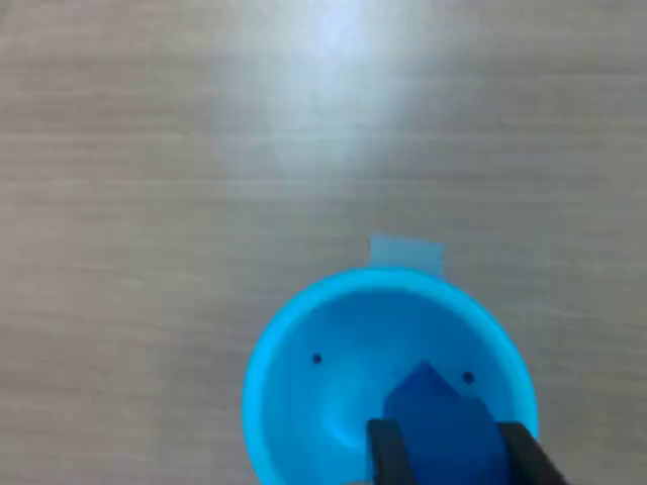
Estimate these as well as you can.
Give a pixel on a cube, and its distance along the optical axis in m. (Use 'unknown' if it's out of view.)
434,405, 0.16 m

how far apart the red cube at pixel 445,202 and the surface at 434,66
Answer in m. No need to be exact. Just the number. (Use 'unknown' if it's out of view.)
unknown

How far does the surface at 32,78 lie from the point of view of this shot? Answer in m. No need to be exact. Just the number.
0.30

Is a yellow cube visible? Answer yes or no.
No

Looking at this photo, what's the depth of the surface at 27,163? Answer in m. No need to be exact. Just the number.
0.30

